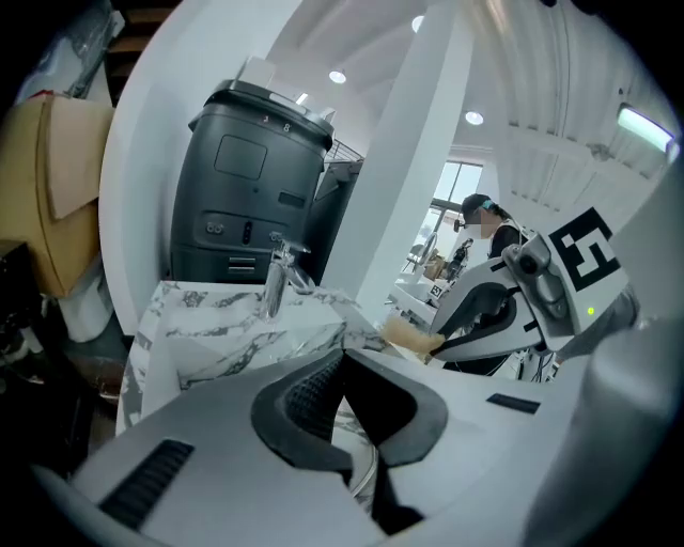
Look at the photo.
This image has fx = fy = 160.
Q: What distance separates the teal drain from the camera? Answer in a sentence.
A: I can't find the teal drain in this picture.
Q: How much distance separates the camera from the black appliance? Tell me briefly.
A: 483 millimeters, roughly.
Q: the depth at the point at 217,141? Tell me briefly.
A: Looks like 360 millimeters.
